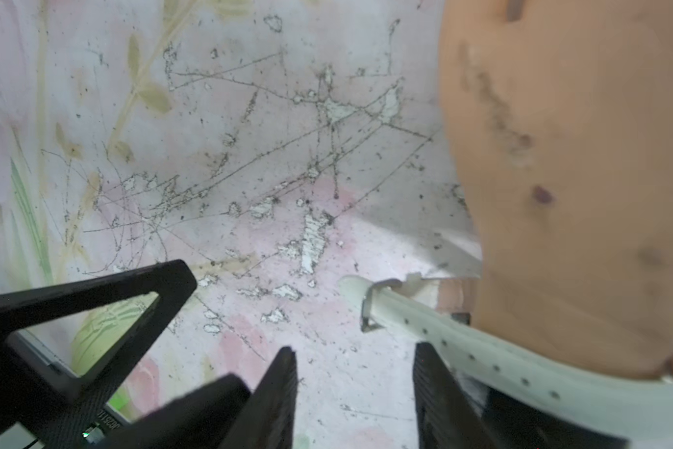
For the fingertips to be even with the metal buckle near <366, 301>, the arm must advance 23 mm.
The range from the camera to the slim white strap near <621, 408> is 81 mm.
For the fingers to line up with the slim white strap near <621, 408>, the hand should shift 66 mm right.
